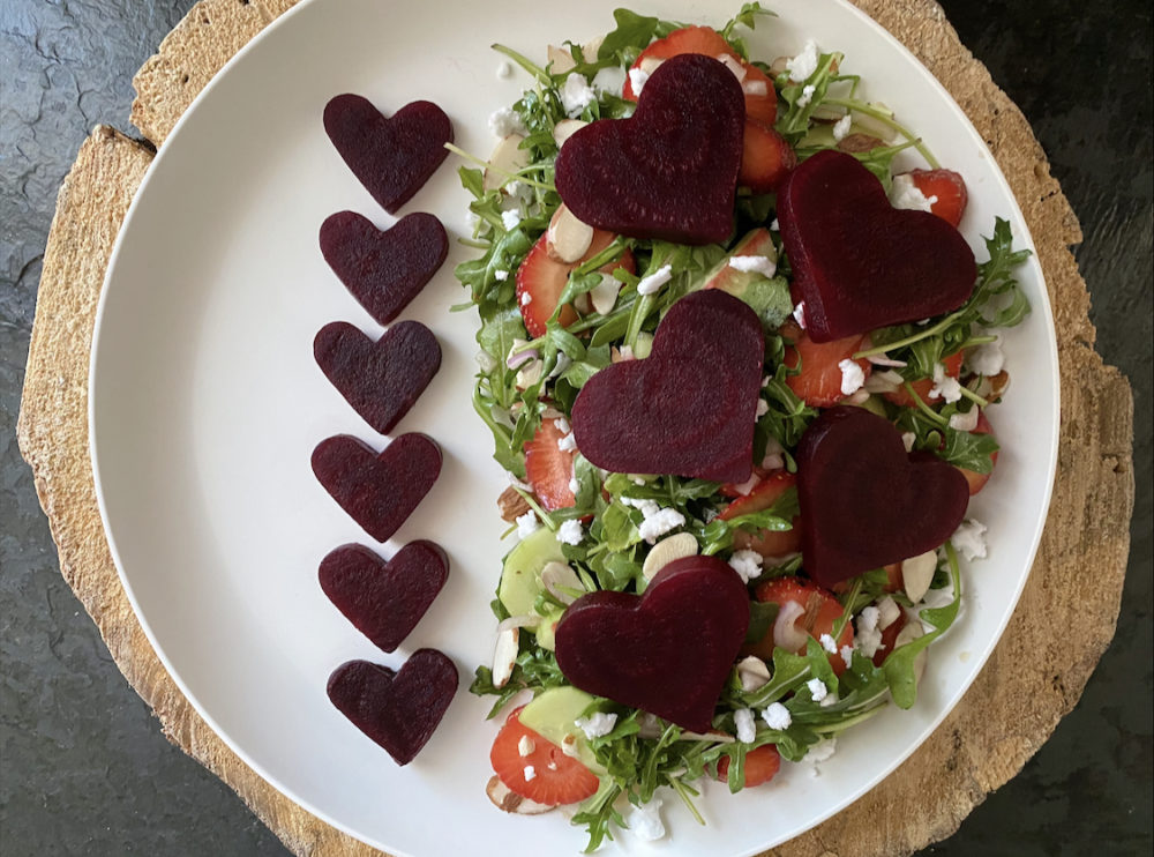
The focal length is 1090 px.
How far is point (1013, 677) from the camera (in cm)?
32.5
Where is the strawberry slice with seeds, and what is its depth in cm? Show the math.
Pixel: (538, 767)
Edges: (496, 739), (586, 797)
Size in the image = √((586 − 496)² + (797 − 739)²) = 107 px
True size ≈ 3.1 cm
Depth = focal length × true size ÷ size in the image = 1090 × 3.1 ÷ 107 = 31.6 cm
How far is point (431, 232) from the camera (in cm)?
31.4
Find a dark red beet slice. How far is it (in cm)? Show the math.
Pixel: (866, 252)
Edges: (778, 194), (956, 307)
Size in the image = √((956 − 778)² + (307 − 194)²) = 211 px
True size ≈ 5.3 cm
Depth = focal length × true size ÷ size in the image = 1090 × 5.3 ÷ 211 = 27.4 cm
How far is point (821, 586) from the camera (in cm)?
29.1
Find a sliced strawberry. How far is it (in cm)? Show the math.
Pixel: (554, 281)
Edges: (521, 307), (614, 237)
Size in the image = √((614 − 521)² + (307 − 237)²) = 116 px
True size ≈ 3.2 cm
Depth = focal length × true size ÷ size in the image = 1090 × 3.2 ÷ 116 = 30.1 cm
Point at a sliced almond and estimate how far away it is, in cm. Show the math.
Pixel: (512, 799)
Edges: (485, 787), (547, 811)
Size in the image = √((547 − 485)² + (811 − 787)²) = 66 px
True size ≈ 2.0 cm
Depth = focal length × true size ÷ size in the image = 1090 × 2.0 ÷ 66 = 33.0 cm
